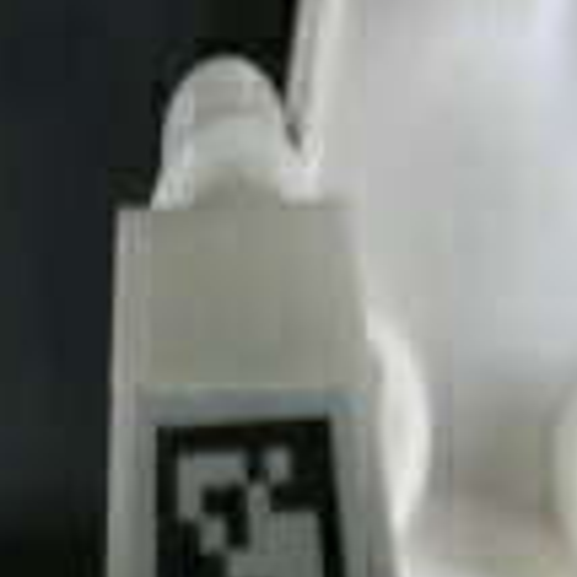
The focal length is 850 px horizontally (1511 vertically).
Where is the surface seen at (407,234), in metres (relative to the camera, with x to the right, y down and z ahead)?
(0.025, -0.006, 0.187)

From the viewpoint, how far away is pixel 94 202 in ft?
0.589

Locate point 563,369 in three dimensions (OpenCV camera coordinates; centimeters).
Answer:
(6.1, 1.0, 19.6)

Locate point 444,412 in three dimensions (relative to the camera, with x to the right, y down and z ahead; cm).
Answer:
(3.5, 1.6, 19.5)

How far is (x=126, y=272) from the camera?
8.8 cm

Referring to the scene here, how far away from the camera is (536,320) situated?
193mm

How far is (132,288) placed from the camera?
88 millimetres

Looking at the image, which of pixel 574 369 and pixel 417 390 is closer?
pixel 417 390

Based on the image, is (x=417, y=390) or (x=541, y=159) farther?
(x=541, y=159)

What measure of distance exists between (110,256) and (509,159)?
8.5 centimetres

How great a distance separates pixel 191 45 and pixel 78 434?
0.056 metres

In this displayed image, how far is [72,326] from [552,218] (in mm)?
104

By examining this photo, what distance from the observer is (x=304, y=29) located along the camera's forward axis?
174mm

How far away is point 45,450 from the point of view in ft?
0.622

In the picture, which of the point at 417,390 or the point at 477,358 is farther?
the point at 477,358

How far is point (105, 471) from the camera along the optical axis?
192 mm

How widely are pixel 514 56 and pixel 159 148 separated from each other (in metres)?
0.074

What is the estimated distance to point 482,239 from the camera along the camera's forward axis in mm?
188

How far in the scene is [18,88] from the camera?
6.83 inches

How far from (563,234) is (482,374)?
0.077 ft

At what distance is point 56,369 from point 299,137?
2.42 inches
